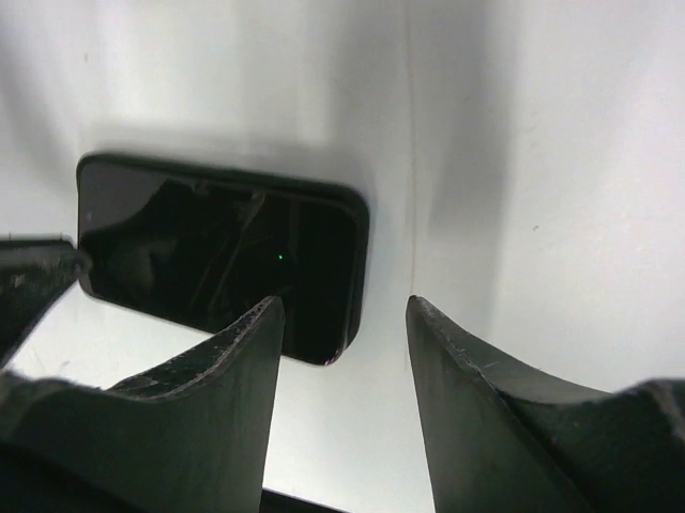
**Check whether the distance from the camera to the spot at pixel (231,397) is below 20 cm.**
yes

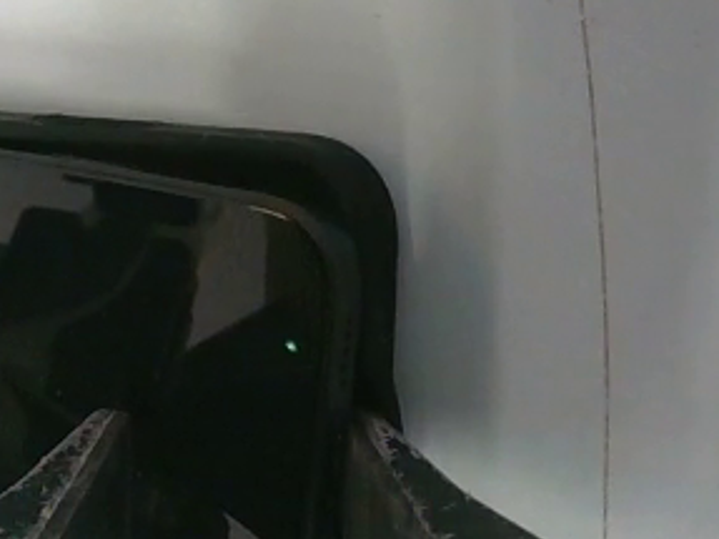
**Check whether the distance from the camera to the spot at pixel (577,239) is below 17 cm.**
yes

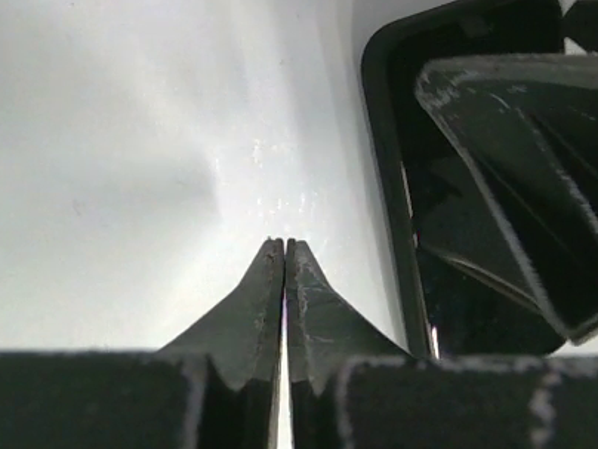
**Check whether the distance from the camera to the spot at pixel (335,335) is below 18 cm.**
yes

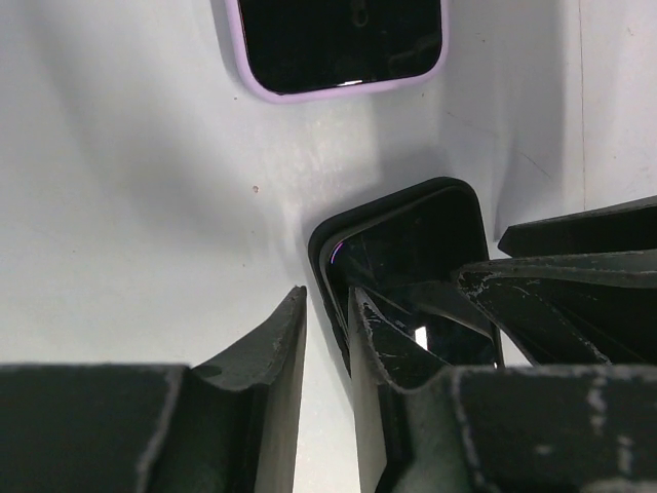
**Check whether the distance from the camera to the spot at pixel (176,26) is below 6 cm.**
no

